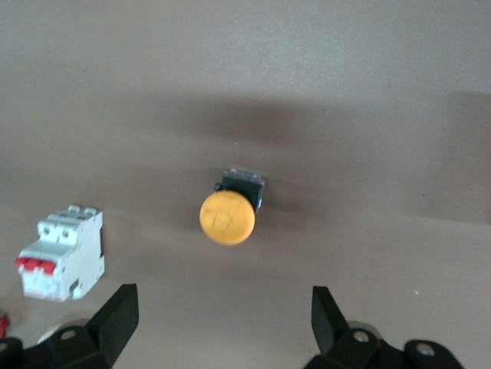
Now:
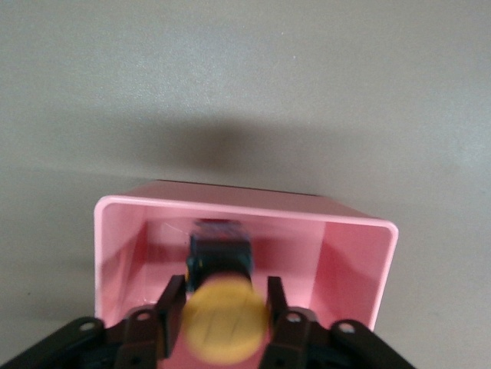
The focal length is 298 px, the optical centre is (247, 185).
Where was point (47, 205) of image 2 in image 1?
[461, 120]
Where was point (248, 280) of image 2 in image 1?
moved
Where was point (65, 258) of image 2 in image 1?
[460, 165]
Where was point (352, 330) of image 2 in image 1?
on the gripper
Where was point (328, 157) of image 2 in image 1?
out of view
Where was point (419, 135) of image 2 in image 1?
out of view
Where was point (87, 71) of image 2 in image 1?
out of view
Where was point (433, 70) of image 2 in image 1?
out of view
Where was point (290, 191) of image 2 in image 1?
out of view
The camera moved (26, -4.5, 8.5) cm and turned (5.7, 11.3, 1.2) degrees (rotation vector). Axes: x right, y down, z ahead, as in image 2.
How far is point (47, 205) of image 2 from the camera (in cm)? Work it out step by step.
Match in image 1: (461, 120)
Lens distortion: small
With the camera's turn undone = (461, 120) rotated by (-5.7, -11.3, -1.2) degrees = (379, 152)
Disparity in x = 379 - 47 = 332 px
Pixels from centre = 379 - 247 = 132 px
Depth = (focal length · move right - pixels from centre · move ahead) / disparity = (298 · 26 - 132 · 8.5) / 332 = (7748 - 1122) / 332 = 6626 / 332 = 20.0 cm
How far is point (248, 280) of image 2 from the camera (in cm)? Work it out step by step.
Match in image 1: it moved, so can't triangulate
Depth by eye ≈ 14.7 cm
